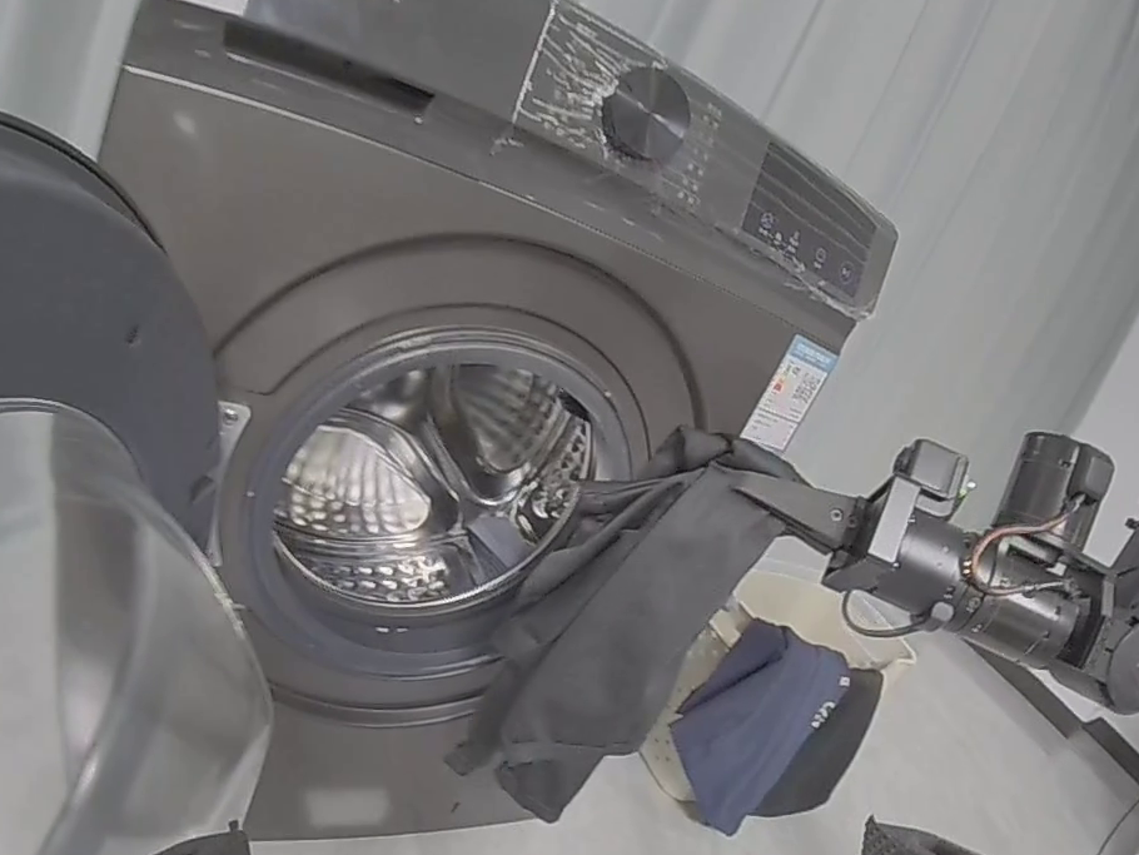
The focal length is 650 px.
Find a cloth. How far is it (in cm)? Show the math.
Pixel: (656, 550)
Edges: (537, 562), (684, 658)
Size in the image = sqrt((684 - 537)^2 + (658 - 562)^2) = 176 px
Real size: about 11.0 cm
Depth = focal length * real size / size in the image = 650 * 11.0 / 176 = 40.6 cm
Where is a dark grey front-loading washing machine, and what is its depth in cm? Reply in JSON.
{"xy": [472, 243], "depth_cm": 39.7}
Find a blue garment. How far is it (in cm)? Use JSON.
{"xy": [772, 690], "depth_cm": 81.9}
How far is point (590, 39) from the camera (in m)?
0.340
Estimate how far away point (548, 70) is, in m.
0.338
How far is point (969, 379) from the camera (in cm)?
152.5
